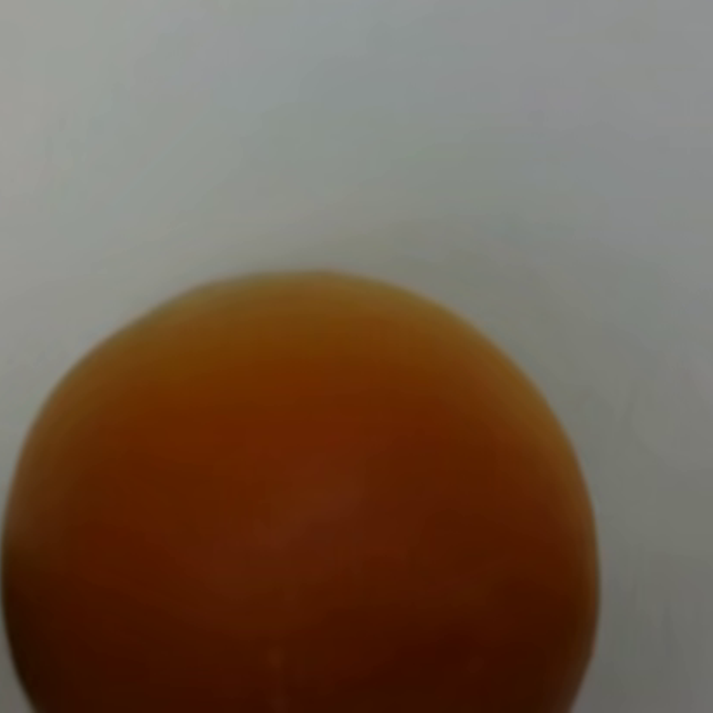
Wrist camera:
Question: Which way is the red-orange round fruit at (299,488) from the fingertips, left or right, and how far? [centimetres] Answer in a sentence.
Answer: Relative to the jaws, the side-to-side position of the red-orange round fruit at (299,488) is 0.7 centimeters to the left.

